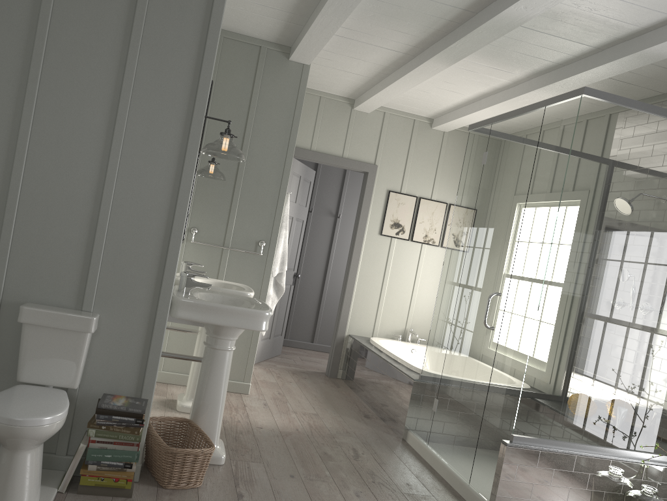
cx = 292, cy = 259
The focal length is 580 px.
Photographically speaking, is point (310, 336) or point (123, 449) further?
point (310, 336)

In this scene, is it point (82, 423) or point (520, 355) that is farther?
point (520, 355)

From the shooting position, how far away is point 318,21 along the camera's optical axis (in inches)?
144

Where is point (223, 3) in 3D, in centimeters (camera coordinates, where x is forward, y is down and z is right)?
(271, -120, -33)

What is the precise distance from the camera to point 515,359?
316 centimetres

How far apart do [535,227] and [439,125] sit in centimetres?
276

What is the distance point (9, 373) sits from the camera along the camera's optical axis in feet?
8.71

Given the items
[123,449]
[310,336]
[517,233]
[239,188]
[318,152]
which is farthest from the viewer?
[310,336]

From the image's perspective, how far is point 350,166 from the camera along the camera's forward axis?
226 inches

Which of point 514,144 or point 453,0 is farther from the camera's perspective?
point 514,144

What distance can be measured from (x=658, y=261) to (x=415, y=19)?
6.53 ft

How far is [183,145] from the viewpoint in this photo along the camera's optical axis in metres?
2.73

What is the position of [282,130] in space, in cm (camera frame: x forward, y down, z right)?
(458, -103, -9)

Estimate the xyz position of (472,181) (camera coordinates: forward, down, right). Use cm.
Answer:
(400, -54, 125)

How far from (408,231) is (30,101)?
4098mm

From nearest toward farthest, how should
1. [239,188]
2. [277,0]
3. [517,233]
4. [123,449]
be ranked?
[123,449], [517,233], [277,0], [239,188]

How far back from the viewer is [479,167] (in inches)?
155

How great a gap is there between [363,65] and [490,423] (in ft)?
9.52

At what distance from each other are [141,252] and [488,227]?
2198 millimetres

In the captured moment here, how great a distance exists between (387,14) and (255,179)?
1601 mm

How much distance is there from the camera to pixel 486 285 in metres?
3.58

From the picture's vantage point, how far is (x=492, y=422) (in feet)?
10.7

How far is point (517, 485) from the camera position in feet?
9.97
